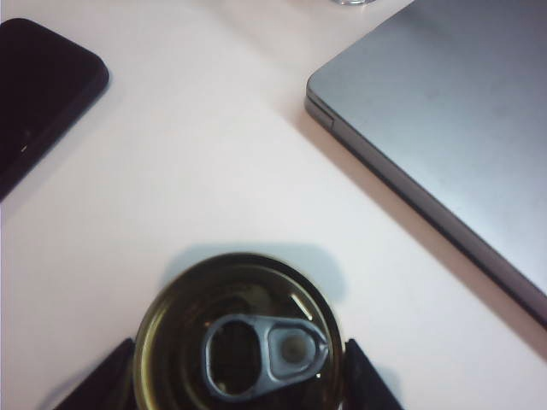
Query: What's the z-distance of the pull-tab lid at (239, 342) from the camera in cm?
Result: ~10.3 cm
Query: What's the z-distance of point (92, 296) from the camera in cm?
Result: ~18.3 cm
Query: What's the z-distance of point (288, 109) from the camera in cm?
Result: ~22.6 cm
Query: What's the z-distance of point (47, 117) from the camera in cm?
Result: ~21.1 cm
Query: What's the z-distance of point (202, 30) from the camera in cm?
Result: ~25.3 cm
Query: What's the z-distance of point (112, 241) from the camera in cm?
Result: ~19.4 cm
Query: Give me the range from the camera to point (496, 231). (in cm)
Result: ~17.1 cm
